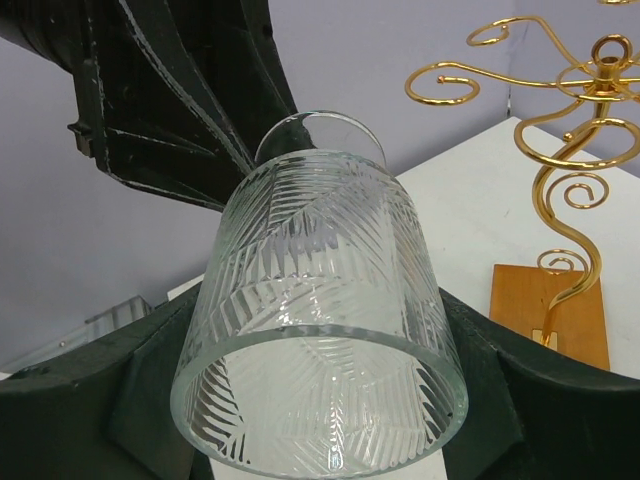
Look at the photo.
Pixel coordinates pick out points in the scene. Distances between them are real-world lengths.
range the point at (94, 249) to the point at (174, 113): 534 mm
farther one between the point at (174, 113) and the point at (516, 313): The point at (516, 313)
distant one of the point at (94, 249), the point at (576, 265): The point at (94, 249)
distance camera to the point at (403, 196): 129 mm
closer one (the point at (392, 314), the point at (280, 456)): The point at (392, 314)
